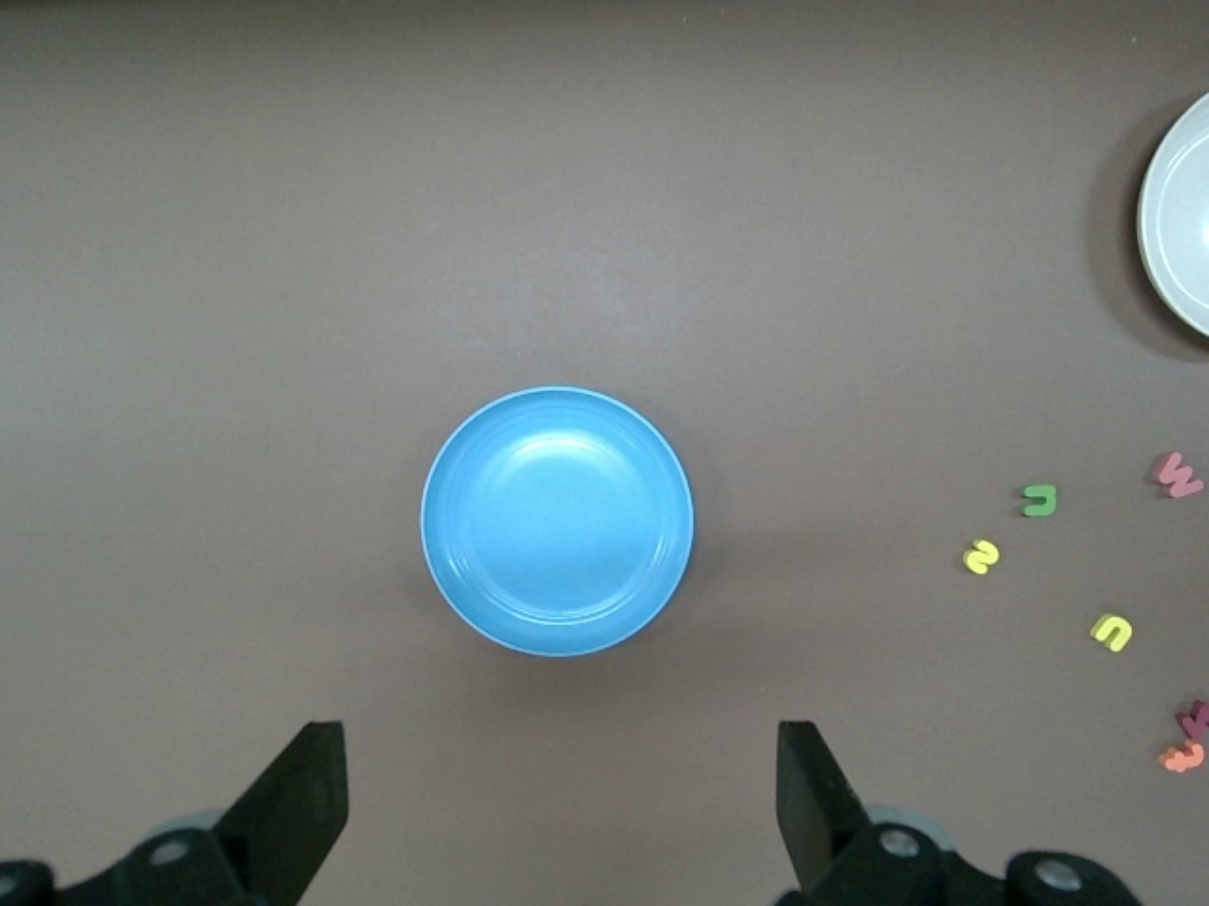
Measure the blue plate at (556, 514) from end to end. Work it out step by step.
Physical size ≈ 19.6 cm
Edges: (422, 521), (692, 521)
Size in the image = 692 − 422 = 270 px
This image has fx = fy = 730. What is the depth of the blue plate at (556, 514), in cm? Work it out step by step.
Distance = focal length × physical size ÷ size in the image = 730 × 19.6 ÷ 270 = 53.0 cm
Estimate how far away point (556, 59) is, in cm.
53.1
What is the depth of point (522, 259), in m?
0.54
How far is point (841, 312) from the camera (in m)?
0.54
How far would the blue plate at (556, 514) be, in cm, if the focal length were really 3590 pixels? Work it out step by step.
Distance = focal length × physical size ÷ size in the image = 3590 × 19.6 ÷ 270 = 260.6 cm
